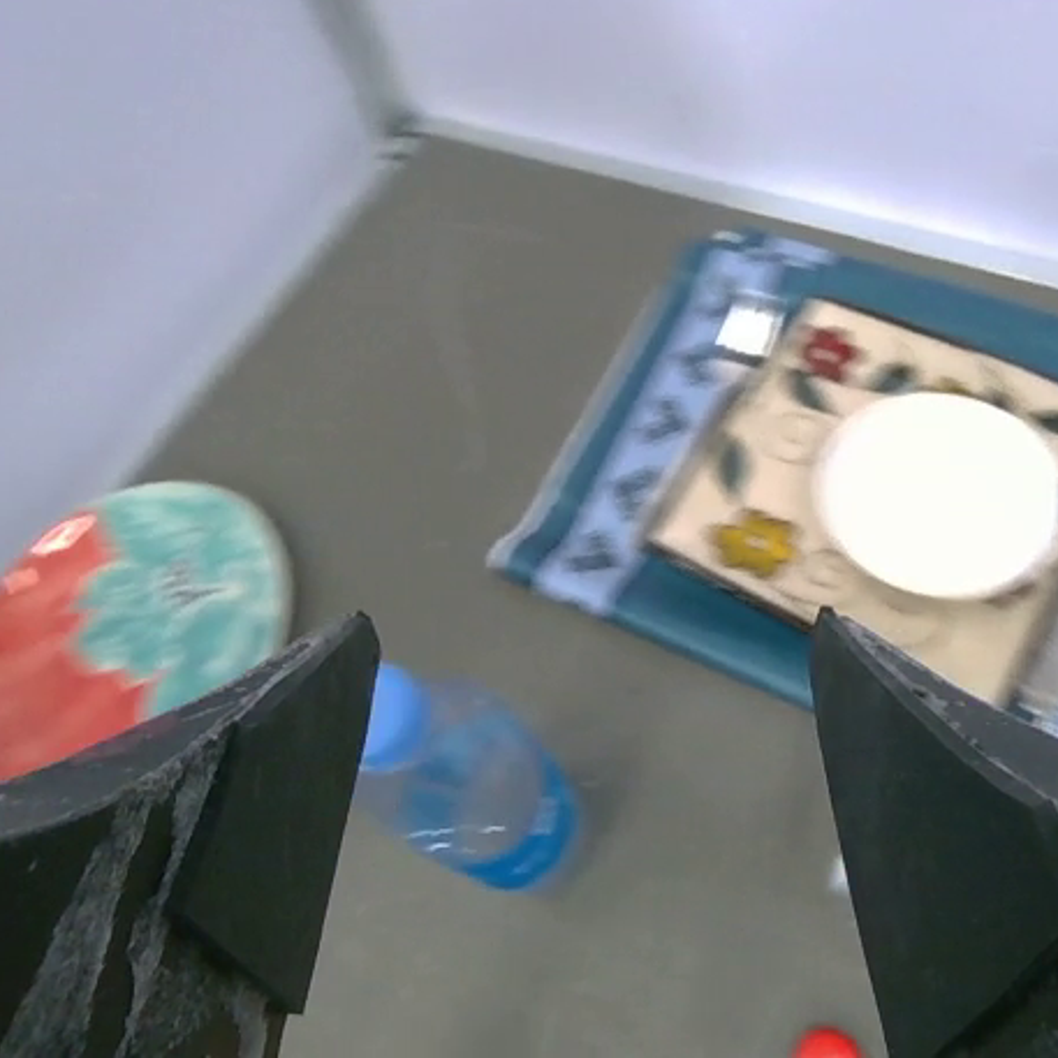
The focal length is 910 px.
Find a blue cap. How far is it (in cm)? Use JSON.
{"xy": [397, 711], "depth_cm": 28.6}
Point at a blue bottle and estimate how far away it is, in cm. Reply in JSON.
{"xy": [459, 779], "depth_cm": 32.3}
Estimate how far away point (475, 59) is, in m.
0.736
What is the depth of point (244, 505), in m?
0.582
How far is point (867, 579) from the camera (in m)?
0.499
